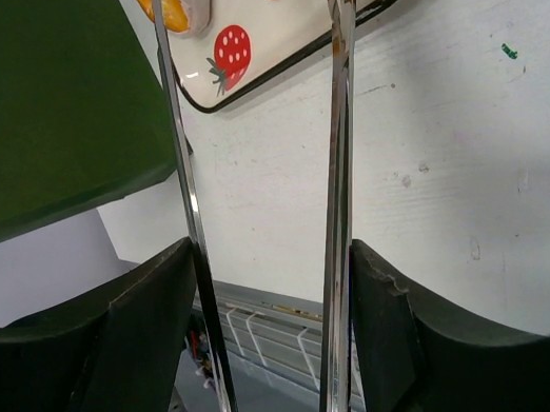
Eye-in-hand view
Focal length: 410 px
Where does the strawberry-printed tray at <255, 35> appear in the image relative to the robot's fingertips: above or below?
above
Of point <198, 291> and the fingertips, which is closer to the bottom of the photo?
point <198, 291>
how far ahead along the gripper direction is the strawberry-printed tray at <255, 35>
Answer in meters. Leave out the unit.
0.187
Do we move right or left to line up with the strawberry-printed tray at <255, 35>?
left
